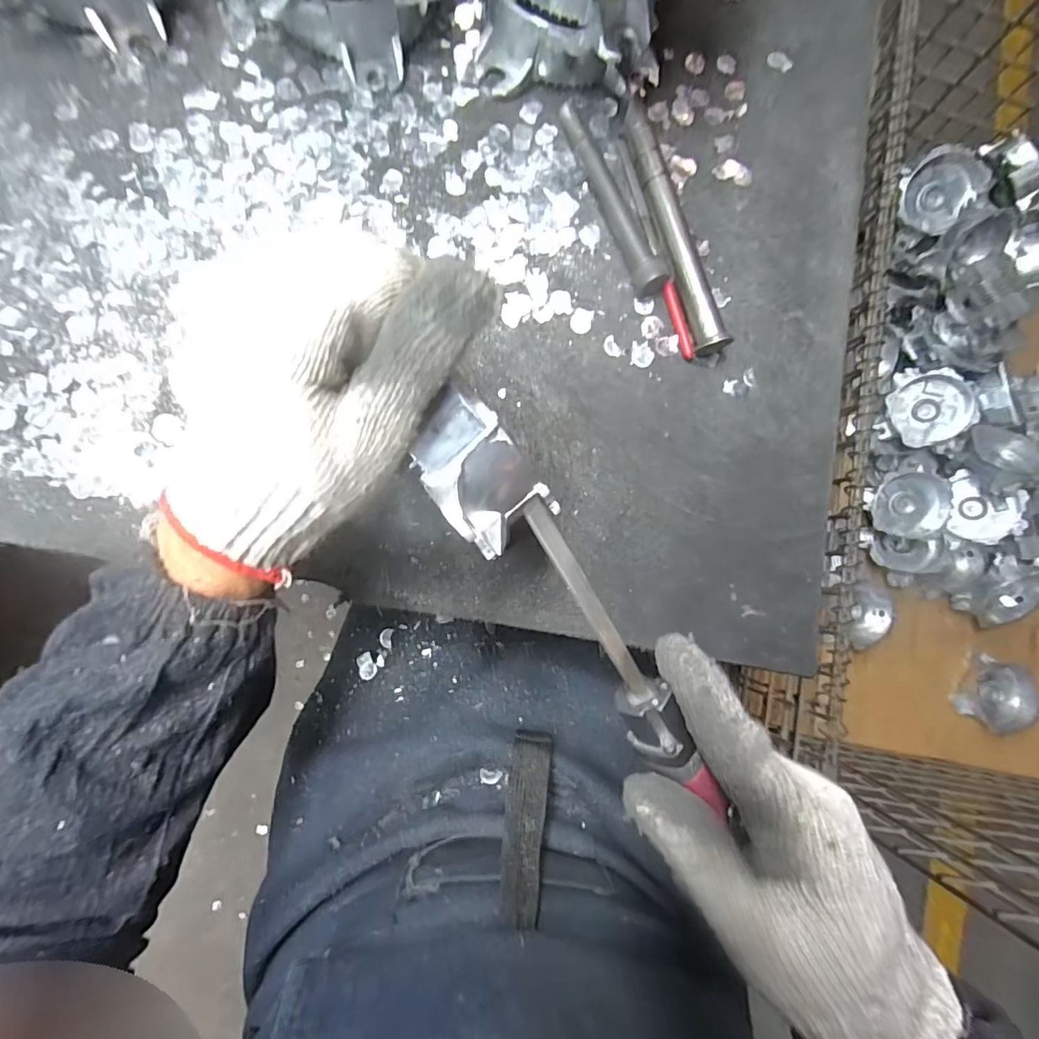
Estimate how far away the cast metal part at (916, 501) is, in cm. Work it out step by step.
Endpoints: (870, 506), (952, 506)
Real size: about 15.0 cm
Size in the image = 952 - 870 = 82 px
Focal length: about 510 px
Depth = focal length * real size / size in the image = 510 * 15.0 / 82 = 93.3 cm
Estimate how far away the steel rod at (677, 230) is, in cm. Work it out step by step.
Endpoints: (624, 104), (717, 352)
Real size: about 18.9 cm
Size in the image = sqrt((717 - 624)^2 + (352 - 104)^2) = 265 px
Depth = focal length * real size / size in the image = 510 * 18.9 / 265 = 36.4 cm
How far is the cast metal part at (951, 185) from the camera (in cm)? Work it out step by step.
Endpoints: (903, 224), (977, 153)
Real size: about 18.1 cm
Size in the image = sqrt((977 - 903)^2 + (224 - 153)^2) = 103 px
Depth = focal length * real size / size in the image = 510 * 18.1 / 103 = 89.6 cm
